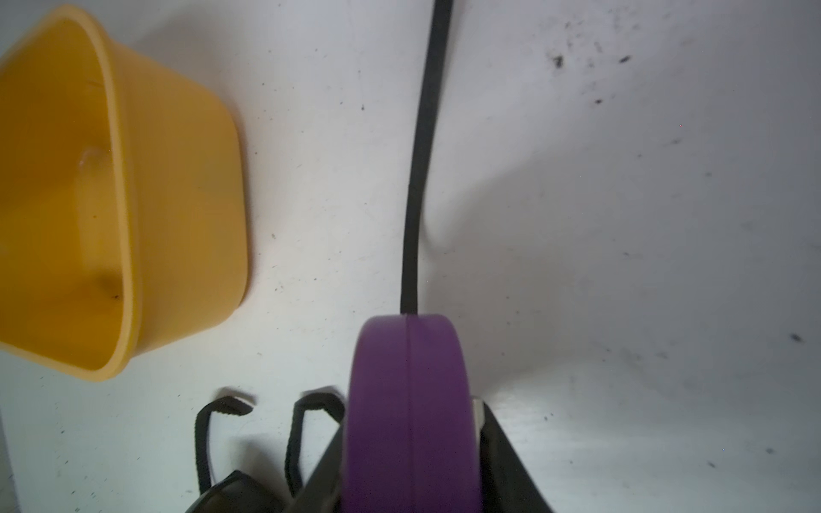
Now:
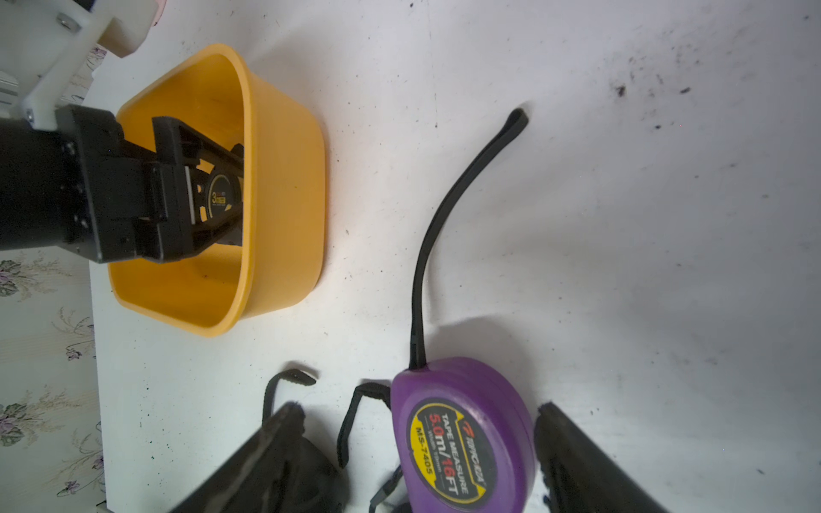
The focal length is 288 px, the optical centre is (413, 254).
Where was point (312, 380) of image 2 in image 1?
[248, 407]
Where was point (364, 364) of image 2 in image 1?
[304, 385]
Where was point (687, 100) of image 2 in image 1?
[627, 70]
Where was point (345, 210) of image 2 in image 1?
[269, 210]
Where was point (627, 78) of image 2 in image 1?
[564, 47]
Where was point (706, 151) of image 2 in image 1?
[648, 127]
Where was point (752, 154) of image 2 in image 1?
[694, 128]
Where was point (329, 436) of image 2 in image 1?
[274, 467]
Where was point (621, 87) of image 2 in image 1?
[558, 58]
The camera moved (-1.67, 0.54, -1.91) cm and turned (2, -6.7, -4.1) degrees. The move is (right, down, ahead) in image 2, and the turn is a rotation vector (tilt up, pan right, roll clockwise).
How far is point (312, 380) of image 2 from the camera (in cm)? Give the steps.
Same point in image 1: (248, 407)
Lens distortion: small, but non-square pixels can throw off triangulation
Depth by eye ≈ 21.6 cm
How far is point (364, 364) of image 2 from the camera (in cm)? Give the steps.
Same point in image 1: (304, 385)
Lens distortion: small, but non-square pixels can throw off triangulation
Depth by eye ≈ 19.5 cm
